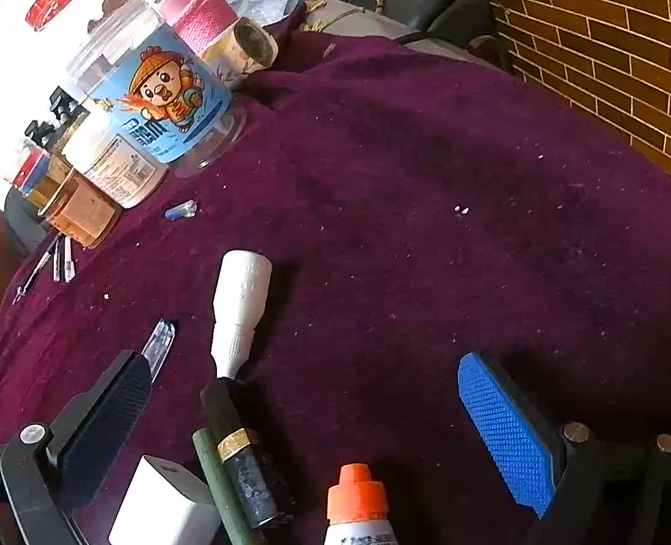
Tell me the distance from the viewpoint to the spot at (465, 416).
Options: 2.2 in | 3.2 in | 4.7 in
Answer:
4.7 in
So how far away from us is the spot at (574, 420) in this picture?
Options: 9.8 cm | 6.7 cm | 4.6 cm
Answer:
9.8 cm
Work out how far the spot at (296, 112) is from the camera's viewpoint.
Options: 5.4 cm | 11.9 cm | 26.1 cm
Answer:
26.1 cm
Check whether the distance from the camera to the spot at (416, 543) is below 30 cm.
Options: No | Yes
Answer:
Yes
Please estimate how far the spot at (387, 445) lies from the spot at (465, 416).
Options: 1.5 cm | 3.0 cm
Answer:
3.0 cm
